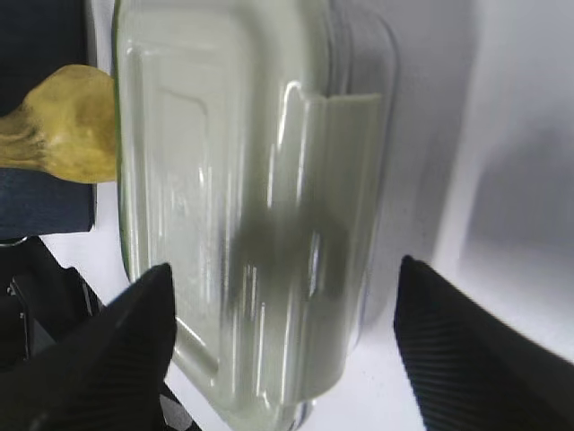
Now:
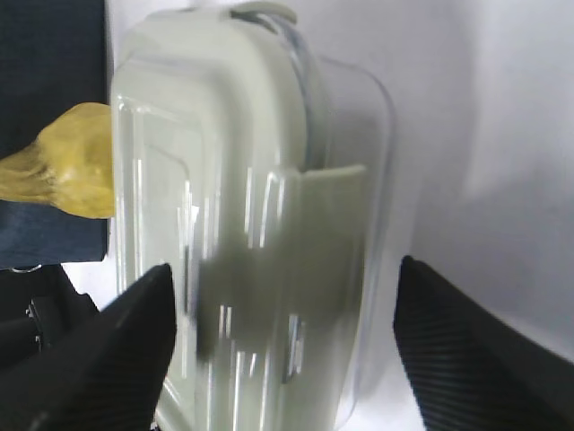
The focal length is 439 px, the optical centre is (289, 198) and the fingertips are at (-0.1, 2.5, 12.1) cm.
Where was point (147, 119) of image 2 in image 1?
[158, 61]
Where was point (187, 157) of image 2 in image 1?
[205, 96]
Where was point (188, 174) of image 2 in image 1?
[207, 114]
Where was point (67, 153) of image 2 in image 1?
[57, 115]
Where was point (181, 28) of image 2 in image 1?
out of view
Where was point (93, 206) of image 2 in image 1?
[86, 169]
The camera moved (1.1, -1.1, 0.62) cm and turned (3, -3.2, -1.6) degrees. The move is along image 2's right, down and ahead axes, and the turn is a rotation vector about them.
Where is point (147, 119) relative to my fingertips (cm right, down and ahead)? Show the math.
Match in image 1: (158, 61)
Lens distortion: small
Without the rotation = (158, 61) rotated by (-3, 3.2, 1.6) degrees = (189, 84)
Disparity in x = 189 - 147 = 42 px
Pixels from centre = 189 - 289 = -100 px
Depth = (focal length * move right - pixels from centre * move ahead) / disparity = (439 * 1.1 - (-100) * 0.62) / 42 = (482.9 - (-62)) / 42 = 544.9 / 42 = 13.0 cm
Right of the camera = (x - centre x) * depth / focal length = (147 - 289) * 13.0 / 439 = -4.2 cm
Down from the camera = (y - centre y) * depth / focal length = (119 - 198) * 13.0 / 439 = -2.3 cm
Offset = (right, down, depth) - fingertips = (-4.2, -2.3, 13.0) - (-0.1, 2.5, 12.1) = (-4.1, -4.8, 0.9) cm
If I closed now, would that point be between the fingertips? no
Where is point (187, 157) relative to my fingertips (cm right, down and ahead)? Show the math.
Match in image 1: (205, 96)
Lens distortion: small
Without the rotation = (205, 96) rotated by (-3, 3.2, 1.6) degrees = (233, 119)
Disparity in x = 233 - 187 = 46 px
Pixels from centre = 233 - 289 = -56 px
Depth = (focal length * move right - pixels from centre * move ahead) / disparity = (439 * 1.1 - (-56) * 0.62) / 46 = (482.9 - (-34.72)) / 46 = 517.62 / 46 = 11.3 cm
Right of the camera = (x - centre x) * depth / focal length = (187 - 289) * 11.3 / 439 = -2.6 cm
Down from the camera = (y - centre y) * depth / focal length = (157 - 198) * 11.3 / 439 = -1.1 cm
Offset = (right, down, depth) - fingertips = (-2.6, -1.1, 11.3) - (-0.1, 2.5, 12.1) = (-2.5, -3.6, -0.8) cm
If I closed now, would that point be between the fingertips? no
